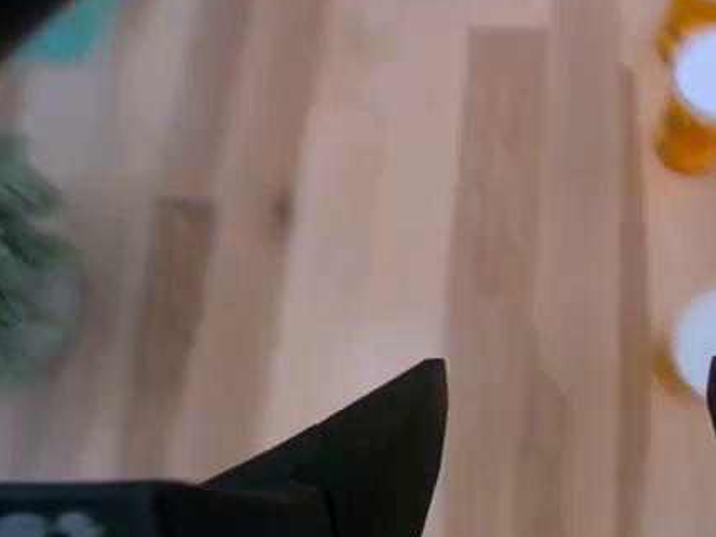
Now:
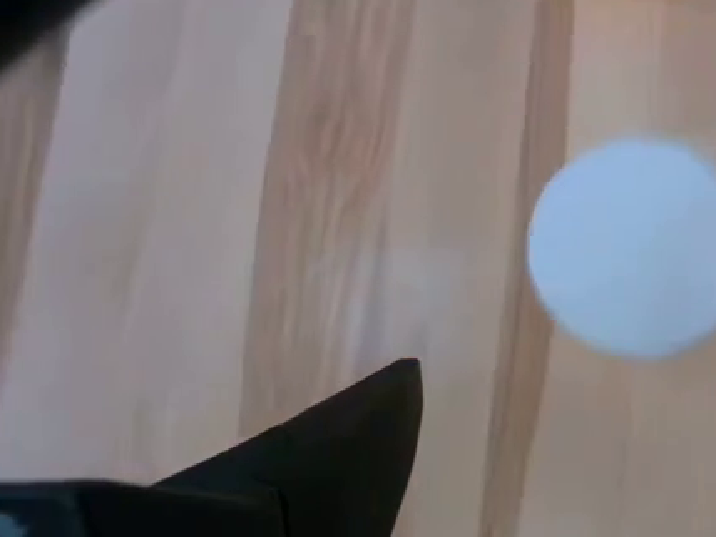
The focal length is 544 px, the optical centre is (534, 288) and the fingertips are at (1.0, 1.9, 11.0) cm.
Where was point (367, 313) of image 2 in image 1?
[526, 381]
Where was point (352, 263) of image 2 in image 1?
[513, 349]
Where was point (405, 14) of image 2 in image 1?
[534, 191]
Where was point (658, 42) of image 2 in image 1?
[699, 212]
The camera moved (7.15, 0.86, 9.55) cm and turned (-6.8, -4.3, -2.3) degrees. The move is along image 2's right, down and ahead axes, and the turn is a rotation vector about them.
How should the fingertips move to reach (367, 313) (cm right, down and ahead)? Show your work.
In image 1: (526, 381)
Lens distortion: small
Corrected for the turn = (526, 381) rotated by (6.8, 4.3, 2.3) degrees = (564, 316)
Shift in x = 564 - 367 = 197 px
Pixels from centre = 564 - 534 = 30 px
Depth = (focal length * move right - pixels from centre * move ahead) / shift = (544 * 7.15 - 30 * 9.55) / 197 = (3889.6 - 286.5) / 197 = 3603.1 / 197 = 18.3 cm
Right of the camera = (x - centre x) * depth / focal length = (367 - 534) * 18.3 / 544 = -5.6 cm
Down from the camera = (y - centre y) * depth / focal length = (313 - 288) * 18.3 / 544 = 0.8 cm
Offset = (right, down, depth) - fingertips = (-5.6, 0.8, 18.3) - (1.0, 1.9, 11.0) = (-6.6, -1.1, 7.3) cm
Between the fingers? no
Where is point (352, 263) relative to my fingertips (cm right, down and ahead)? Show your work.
In image 1: (513, 349)
Lens distortion: small
Corrected for the turn = (513, 349) rotated by (6.8, 4.3, 2.3) degrees = (553, 284)
Shift in x = 553 - 352 = 201 px
Pixels from centre = 553 - 534 = 19 px
Depth = (focal length * move right - pixels from centre * move ahead) / shift = (544 * 7.15 - 19 * 9.55) / 201 = (3889.6 - 181.45) / 201 = 3708.15 / 201 = 18.4 cm
Right of the camera = (x - centre x) * depth / focal length = (352 - 534) * 18.4 / 544 = -6.2 cm
Down from the camera = (y - centre y) * depth / focal length = (263 - 288) * 18.4 / 544 = -0.8 cm
Offset = (right, down, depth) - fingertips = (-6.2, -0.8, 18.4) - (1.0, 1.9, 11.0) = (-7.2, -2.7, 7.4) cm
Between the fingers? no
